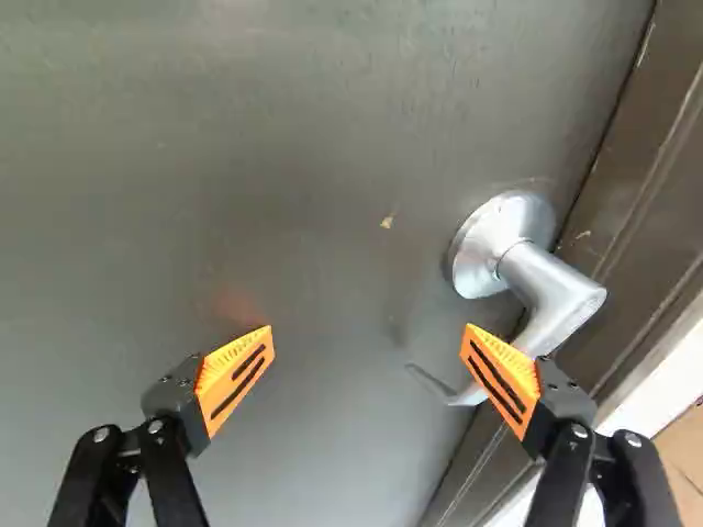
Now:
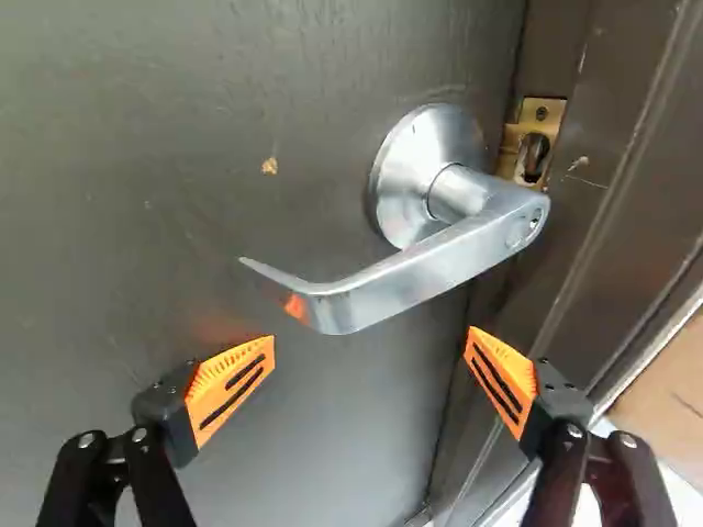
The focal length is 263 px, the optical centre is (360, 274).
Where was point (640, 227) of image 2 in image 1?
[623, 289]
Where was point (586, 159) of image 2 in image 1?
[589, 233]
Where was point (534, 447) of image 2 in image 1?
on the gripper
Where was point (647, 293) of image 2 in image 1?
[624, 339]
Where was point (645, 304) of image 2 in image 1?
[622, 348]
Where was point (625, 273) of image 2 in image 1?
[610, 322]
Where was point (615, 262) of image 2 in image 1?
[603, 312]
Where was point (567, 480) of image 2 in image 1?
on the gripper
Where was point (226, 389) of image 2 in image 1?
moved
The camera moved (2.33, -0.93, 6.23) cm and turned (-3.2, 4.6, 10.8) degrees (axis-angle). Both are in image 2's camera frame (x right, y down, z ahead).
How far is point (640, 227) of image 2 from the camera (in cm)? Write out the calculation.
Same point in image 1: (623, 289)
Lens distortion: too large to triangulate
Depth by eye ≈ 13.1 cm
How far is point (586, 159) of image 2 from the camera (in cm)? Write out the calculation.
Same point in image 1: (589, 233)
Lens distortion: small
Without the rotation = (589, 233) rotated by (3.2, -4.6, -10.8) degrees = (545, 182)
Shift in x = 545 − 586 = -41 px
Pixels from centre = 545 − 360 = 185 px
Depth = (focal length × move right − pixels from centre × move ahead) / shift = (263 × 2.33 − 185 × 6.23) / (-41) = (612.79 − 1152.55) / (-41) = -539.76 / (-41) = 13.2 cm
